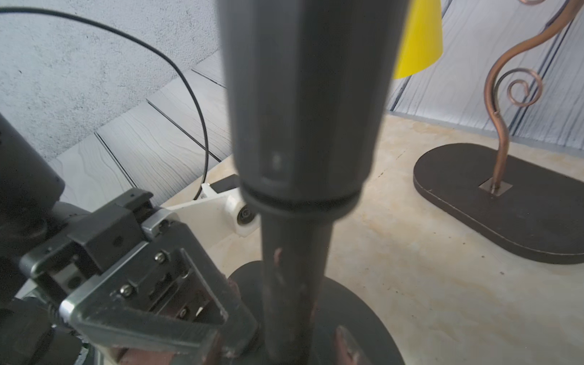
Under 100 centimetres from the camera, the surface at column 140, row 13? yes
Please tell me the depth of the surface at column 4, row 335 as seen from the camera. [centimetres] 28.7 centimetres
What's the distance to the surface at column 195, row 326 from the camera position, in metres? 0.108 metres
